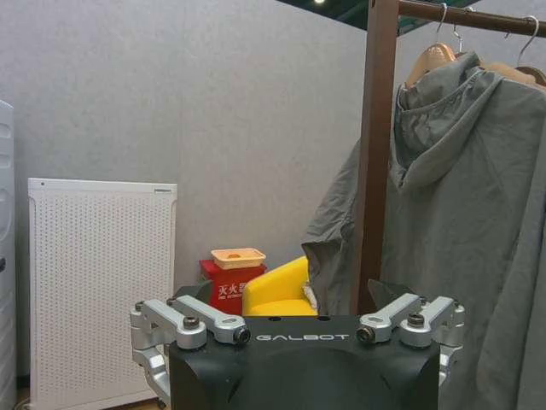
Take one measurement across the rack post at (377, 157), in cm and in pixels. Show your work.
Real size ≈ 4.5 cm
Opposite edges: (360, 156), (388, 158)
Size in pixels = √((388 − 360)² + (158 − 156)²) = 28 px
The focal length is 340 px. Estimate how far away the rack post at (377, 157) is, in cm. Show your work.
Distance = focal length × real size / size in pixels = 340 × 4.5 / 28 = 54.6 cm
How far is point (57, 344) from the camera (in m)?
1.370
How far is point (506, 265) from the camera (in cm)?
40.9
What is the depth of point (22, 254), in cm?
158.0
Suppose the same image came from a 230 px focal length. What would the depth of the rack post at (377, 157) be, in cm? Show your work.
Distance = focal length × real size / size in pixels = 230 × 4.5 / 28 = 37.0 cm
